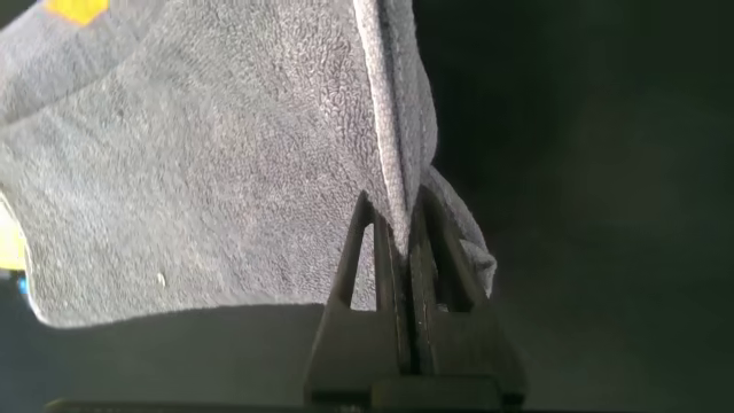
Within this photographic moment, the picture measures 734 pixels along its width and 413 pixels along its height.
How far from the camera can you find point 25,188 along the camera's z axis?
25.6 cm

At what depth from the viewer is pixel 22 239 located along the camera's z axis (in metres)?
0.28

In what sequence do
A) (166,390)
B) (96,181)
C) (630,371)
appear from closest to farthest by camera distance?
1. (630,371)
2. (96,181)
3. (166,390)

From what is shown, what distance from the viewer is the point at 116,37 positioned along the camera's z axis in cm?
20.1

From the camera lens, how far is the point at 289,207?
191 mm

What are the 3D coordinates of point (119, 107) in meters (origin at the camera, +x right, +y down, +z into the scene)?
(-0.141, -0.060, 0.213)

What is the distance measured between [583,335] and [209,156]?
0.714 ft

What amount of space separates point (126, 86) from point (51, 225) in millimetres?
130

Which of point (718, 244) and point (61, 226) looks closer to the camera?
point (718, 244)

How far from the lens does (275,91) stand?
0.18 metres

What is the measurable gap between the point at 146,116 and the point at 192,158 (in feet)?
0.12

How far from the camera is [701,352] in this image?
174 millimetres

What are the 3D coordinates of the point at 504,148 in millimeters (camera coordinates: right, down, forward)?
(66, -29, 175)

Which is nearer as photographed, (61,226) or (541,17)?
(541,17)

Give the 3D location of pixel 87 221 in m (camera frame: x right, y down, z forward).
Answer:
(-0.188, 0.008, 0.250)

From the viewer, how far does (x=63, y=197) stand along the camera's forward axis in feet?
0.82

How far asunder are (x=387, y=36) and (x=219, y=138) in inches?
4.53

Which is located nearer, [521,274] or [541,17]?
[541,17]

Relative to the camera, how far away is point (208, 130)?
0.650 ft

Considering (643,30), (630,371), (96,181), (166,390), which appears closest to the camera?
(643,30)

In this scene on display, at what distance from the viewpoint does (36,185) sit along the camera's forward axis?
25.2 centimetres

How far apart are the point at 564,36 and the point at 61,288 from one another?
1.170 feet

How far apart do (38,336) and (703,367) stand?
0.48 m
